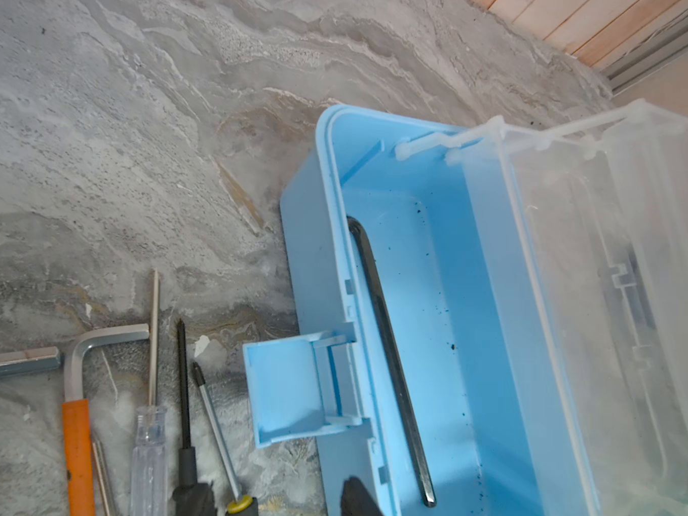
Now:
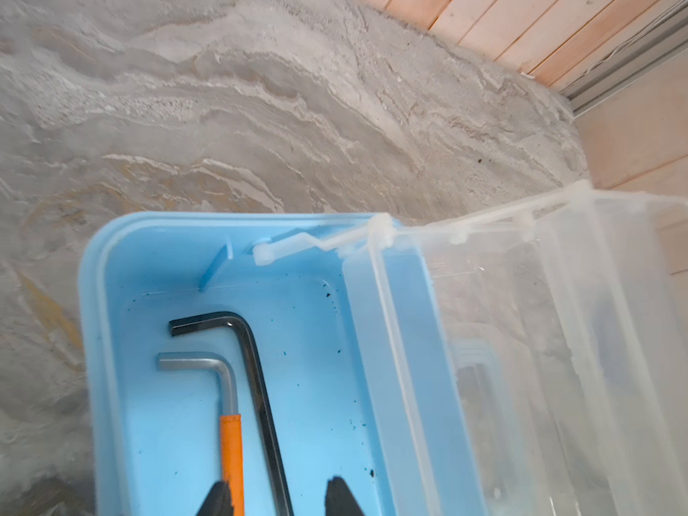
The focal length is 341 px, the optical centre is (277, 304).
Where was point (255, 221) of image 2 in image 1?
[406, 121]
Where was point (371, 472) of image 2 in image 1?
[452, 346]
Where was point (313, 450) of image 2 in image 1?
[411, 324]
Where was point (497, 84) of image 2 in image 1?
[547, 60]
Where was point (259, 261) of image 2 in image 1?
[399, 156]
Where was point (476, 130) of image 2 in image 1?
[529, 97]
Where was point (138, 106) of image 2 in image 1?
[284, 54]
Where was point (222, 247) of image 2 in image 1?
[377, 142]
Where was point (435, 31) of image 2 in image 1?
[494, 10]
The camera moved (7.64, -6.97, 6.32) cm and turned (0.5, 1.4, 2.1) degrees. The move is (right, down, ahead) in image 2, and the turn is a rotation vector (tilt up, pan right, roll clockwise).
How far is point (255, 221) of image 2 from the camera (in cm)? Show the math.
Match in image 1: (406, 121)
Lens distortion: small, but non-square pixels can throw off triangulation
Depth ≈ 14.1 cm
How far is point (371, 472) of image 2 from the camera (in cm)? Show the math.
Match in image 1: (452, 346)
Lens distortion: small, but non-square pixels can throw off triangulation
Depth ≈ 21.6 cm
